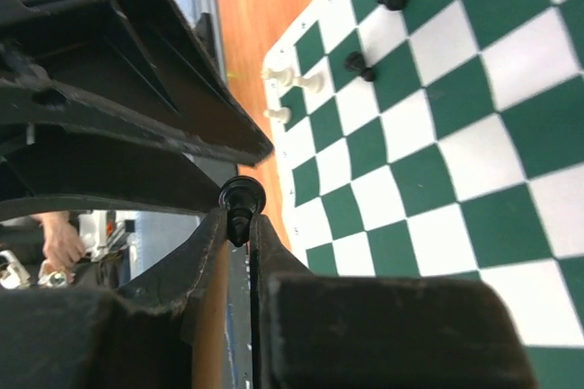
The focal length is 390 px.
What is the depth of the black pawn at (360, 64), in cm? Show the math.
True size: about 2.2 cm
Endpoints: (347, 57), (374, 73)
Size in the image = sqrt((374 - 347)^2 + (73 - 57)^2) = 31 px
Distance from the camera = focal length * true size / size in the image = 390 * 2.2 / 31 = 27.7 cm
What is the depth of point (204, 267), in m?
0.090
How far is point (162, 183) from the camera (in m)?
0.182
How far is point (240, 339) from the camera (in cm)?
43.5
